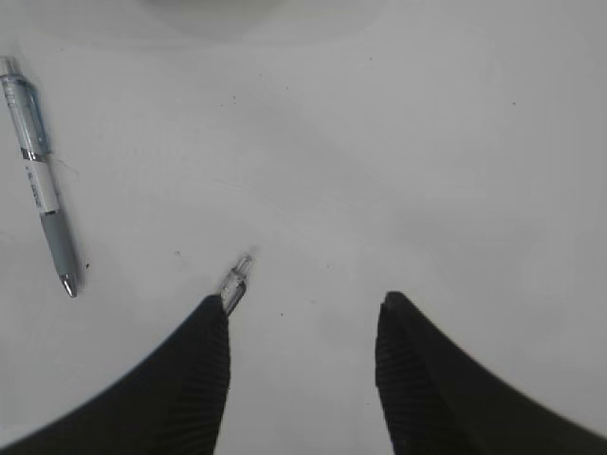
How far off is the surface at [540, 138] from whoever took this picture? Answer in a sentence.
The surface at [540, 138] appears at a camera distance of 12.4 inches.
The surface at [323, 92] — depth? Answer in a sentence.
The surface at [323, 92] has a depth from the camera of 11.8 inches.
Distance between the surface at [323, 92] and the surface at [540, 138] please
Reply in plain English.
Straight-line distance, the surface at [323, 92] to the surface at [540, 138]: 5.9 inches.
